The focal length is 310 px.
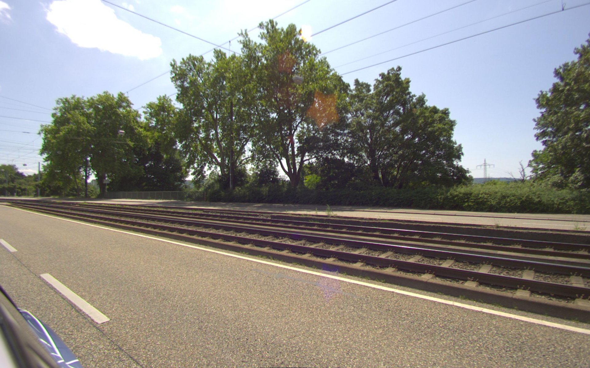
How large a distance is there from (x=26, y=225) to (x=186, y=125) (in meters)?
20.5

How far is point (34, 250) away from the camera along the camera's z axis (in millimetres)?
8307

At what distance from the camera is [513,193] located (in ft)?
59.4

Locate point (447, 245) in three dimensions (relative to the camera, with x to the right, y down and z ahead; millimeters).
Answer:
(4718, 1839, 9210)

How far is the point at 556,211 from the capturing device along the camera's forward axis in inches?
651

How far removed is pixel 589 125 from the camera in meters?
18.0

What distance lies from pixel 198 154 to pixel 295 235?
32.1 m

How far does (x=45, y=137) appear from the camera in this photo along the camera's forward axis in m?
61.3

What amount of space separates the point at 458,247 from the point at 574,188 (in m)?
15.6

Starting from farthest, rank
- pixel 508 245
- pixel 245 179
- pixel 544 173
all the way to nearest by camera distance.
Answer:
pixel 245 179
pixel 544 173
pixel 508 245

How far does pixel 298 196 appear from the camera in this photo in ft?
91.3

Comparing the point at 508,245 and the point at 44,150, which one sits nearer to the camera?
the point at 508,245

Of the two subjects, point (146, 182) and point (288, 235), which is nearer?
point (288, 235)

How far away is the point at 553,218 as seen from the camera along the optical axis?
1588 centimetres

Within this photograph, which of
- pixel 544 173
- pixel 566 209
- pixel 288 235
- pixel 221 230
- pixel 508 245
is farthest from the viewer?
pixel 544 173

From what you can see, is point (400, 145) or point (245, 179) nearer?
point (400, 145)

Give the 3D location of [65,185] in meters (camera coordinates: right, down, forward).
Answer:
(-56.00, 0.51, 76.25)

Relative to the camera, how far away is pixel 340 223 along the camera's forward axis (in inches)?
501

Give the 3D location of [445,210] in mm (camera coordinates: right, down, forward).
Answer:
(10170, 1762, 20129)

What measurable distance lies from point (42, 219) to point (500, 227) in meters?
23.3

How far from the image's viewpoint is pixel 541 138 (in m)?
22.3

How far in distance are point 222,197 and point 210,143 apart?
27.9 ft

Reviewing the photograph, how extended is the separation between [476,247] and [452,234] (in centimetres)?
128
